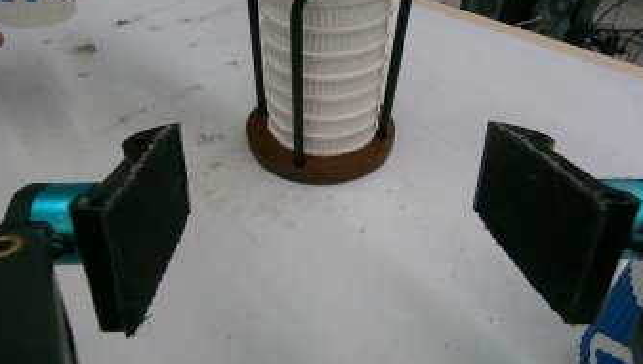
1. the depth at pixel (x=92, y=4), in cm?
48.3
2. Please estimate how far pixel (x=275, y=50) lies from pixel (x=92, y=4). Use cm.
38.3
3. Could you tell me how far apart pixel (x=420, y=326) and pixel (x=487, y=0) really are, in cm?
156.5
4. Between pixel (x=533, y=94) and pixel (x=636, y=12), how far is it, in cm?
241.1
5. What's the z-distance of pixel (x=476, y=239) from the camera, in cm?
24.2
